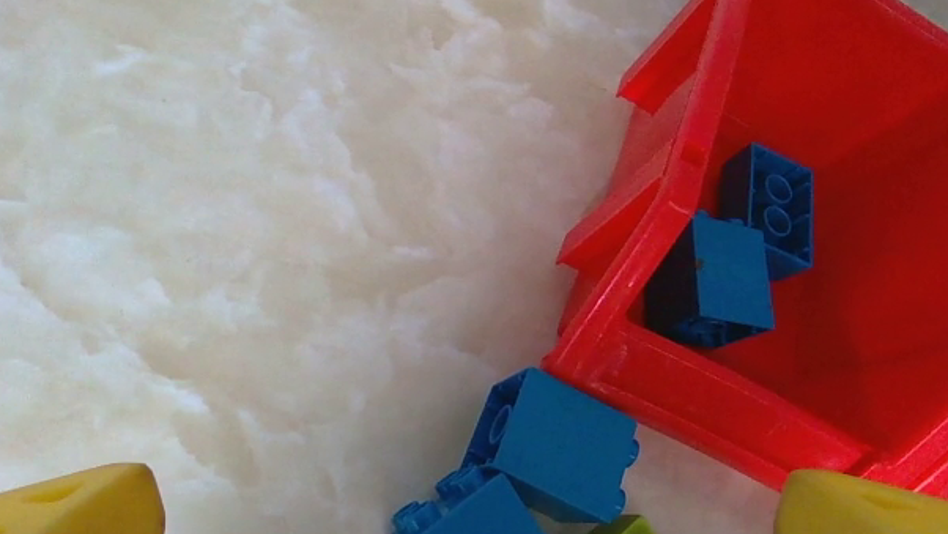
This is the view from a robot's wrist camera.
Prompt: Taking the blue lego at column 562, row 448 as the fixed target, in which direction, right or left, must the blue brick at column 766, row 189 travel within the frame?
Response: Left.

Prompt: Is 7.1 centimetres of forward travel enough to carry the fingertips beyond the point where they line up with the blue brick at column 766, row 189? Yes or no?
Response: No.

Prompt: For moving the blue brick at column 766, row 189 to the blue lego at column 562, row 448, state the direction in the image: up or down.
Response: Down.

